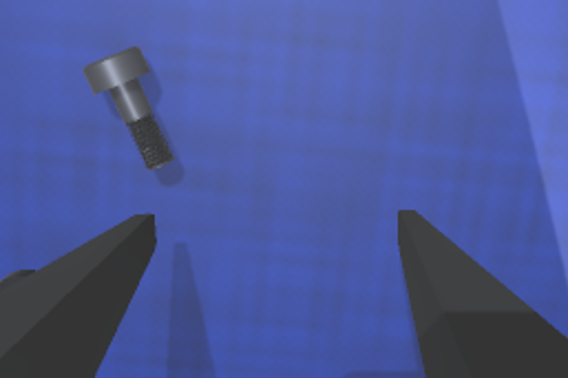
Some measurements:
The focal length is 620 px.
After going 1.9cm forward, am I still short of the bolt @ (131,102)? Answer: no
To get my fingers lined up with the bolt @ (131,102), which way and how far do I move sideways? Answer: Around 28mm left.
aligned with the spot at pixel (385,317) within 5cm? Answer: yes
